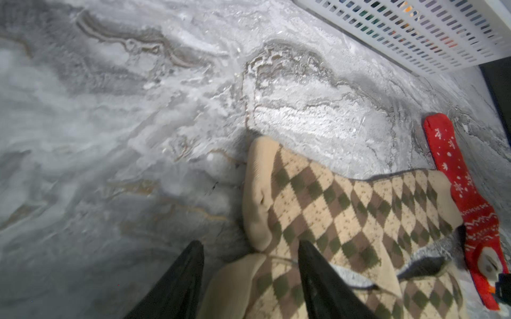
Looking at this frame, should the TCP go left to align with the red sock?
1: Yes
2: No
2
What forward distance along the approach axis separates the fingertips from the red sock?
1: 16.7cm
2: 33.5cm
1
